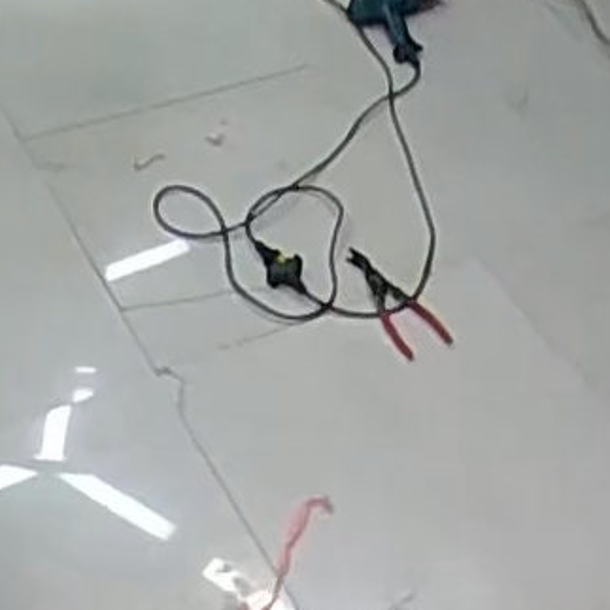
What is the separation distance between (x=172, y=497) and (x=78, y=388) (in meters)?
0.250

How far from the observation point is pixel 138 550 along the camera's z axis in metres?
1.609

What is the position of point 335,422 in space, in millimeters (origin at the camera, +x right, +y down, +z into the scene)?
(43, 169, 1781)

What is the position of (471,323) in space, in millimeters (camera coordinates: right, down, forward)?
(255, 28, 1901)

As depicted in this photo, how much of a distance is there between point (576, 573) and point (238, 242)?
73.6 centimetres

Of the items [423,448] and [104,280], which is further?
[104,280]

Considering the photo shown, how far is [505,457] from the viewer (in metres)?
1.786

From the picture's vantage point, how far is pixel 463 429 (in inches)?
71.27

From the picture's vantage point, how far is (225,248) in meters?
2.015

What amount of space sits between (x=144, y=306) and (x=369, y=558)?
551 mm

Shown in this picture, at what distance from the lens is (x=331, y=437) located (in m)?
1.757

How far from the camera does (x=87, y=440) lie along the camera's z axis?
1.738 metres

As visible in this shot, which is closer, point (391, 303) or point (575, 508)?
point (575, 508)

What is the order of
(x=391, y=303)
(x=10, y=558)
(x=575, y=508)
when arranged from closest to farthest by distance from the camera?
(x=10, y=558) → (x=575, y=508) → (x=391, y=303)

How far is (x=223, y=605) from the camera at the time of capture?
61.57 inches

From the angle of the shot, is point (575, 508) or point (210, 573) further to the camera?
point (575, 508)

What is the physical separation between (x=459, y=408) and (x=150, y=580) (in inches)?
21.03

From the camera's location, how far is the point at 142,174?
6.882 ft

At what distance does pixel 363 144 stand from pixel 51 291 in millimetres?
592

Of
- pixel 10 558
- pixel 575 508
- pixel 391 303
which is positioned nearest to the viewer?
pixel 10 558

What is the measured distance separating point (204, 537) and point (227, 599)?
0.315ft

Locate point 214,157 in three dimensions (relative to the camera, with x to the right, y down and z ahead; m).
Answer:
(-0.158, -0.258, 2.104)

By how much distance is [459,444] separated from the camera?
5.866ft
